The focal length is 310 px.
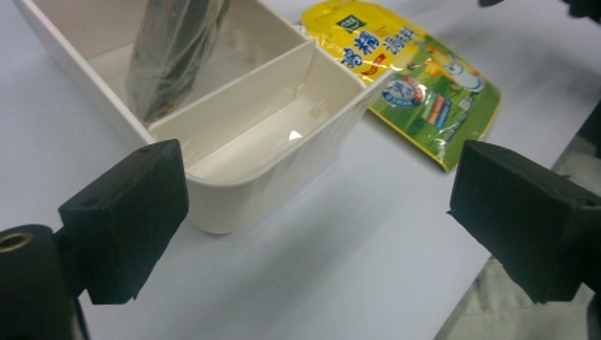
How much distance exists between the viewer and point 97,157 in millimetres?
199

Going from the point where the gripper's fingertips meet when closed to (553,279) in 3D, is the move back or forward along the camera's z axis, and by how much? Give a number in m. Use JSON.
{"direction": "back", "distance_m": 0.042}

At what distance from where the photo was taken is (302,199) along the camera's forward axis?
0.703 ft

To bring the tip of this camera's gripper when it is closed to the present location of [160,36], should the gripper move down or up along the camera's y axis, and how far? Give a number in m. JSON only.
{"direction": "up", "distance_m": 0.051}

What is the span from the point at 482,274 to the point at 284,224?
0.149 m

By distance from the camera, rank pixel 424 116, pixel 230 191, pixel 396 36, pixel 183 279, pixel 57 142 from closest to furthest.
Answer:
pixel 230 191
pixel 183 279
pixel 57 142
pixel 424 116
pixel 396 36

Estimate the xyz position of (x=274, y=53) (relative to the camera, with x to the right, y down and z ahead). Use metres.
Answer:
(-0.021, -0.094, 0.246)

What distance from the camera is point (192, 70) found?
0.146 m

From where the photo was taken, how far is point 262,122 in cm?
23.8

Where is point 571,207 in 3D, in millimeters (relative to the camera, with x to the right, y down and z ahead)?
(53, 7, 60)

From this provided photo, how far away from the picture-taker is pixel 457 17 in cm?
38.6

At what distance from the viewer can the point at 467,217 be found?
0.088 m

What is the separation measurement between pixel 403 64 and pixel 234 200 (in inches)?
8.97

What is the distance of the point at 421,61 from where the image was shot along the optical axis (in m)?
0.288

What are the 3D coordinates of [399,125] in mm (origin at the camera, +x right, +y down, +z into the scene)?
(81, -37, 252)

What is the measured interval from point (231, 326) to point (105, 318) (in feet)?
0.211

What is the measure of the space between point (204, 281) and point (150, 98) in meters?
0.103

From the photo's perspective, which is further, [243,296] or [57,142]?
[57,142]

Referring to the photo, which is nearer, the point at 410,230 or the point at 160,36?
the point at 160,36

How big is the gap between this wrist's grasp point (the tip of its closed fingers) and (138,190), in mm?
58

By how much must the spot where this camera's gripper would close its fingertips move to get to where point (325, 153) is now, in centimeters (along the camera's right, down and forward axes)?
(1.2, -0.6, 9.7)

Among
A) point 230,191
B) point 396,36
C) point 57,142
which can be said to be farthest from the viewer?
point 396,36

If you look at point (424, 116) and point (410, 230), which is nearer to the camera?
point (410, 230)

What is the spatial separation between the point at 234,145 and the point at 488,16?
397mm

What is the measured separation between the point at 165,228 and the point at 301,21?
0.961ft

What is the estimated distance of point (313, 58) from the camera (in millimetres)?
222

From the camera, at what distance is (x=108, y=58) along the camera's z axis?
240 mm
